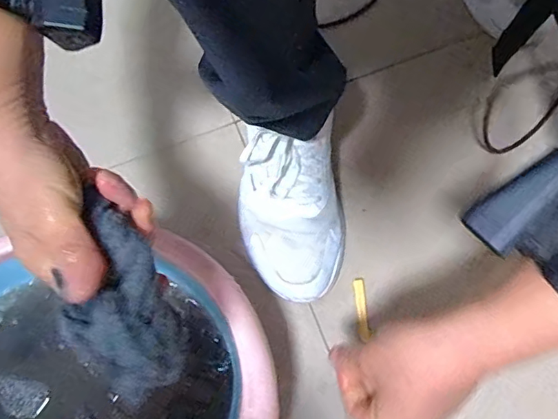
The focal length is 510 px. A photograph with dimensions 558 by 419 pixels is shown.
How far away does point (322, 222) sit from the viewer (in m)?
0.48

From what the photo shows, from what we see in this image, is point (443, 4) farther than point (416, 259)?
Yes

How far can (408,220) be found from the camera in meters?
0.53

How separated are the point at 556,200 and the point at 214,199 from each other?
1.253ft

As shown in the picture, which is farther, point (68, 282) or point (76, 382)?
point (76, 382)

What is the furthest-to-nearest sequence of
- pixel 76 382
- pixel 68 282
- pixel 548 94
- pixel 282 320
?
pixel 548 94 → pixel 282 320 → pixel 76 382 → pixel 68 282

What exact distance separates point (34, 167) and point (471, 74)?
0.49m

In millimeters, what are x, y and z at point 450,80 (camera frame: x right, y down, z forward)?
(197, -149, 587)

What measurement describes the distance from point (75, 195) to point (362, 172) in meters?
0.33

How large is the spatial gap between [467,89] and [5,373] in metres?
0.55

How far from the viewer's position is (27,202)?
0.909ft

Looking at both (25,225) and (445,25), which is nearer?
(25,225)

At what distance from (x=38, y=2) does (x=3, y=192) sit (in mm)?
107

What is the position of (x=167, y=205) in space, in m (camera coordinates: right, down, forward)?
(-0.125, -0.005, 0.571)

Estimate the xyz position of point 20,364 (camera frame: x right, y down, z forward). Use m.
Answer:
(-0.225, 0.135, 0.447)

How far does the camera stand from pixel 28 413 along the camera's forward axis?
1.422 ft

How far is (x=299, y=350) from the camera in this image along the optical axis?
0.50 meters

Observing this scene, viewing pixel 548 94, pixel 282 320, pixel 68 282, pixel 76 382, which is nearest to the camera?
pixel 68 282

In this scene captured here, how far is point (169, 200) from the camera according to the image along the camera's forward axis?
57.1cm

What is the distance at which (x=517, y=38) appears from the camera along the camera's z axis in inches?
18.40

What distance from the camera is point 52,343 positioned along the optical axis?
45.0 centimetres

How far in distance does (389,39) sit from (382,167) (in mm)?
159

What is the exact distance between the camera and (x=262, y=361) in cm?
40.0
